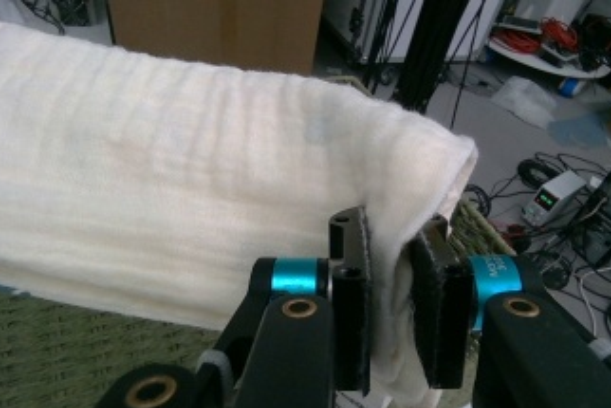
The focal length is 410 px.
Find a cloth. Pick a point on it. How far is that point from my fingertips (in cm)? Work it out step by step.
Where the fingertips would meet: at (373, 251), depth ≈ 11.2 cm
Cloth: at (141, 169), depth ≈ 14.5 cm
Forward = object depth − fingertip depth = 14.5 − 11.2 = 3.3 cm
Right of the fingertips ≈ -8.0 cm
Down from the fingertips ≈ -2.7 cm
Distance = √(forward² + right² + down²) = √(3.3² + (-8.0)² + (-2.7)²) = 9.1 cm
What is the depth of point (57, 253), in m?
0.14
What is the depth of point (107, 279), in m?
0.14
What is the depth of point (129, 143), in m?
0.15
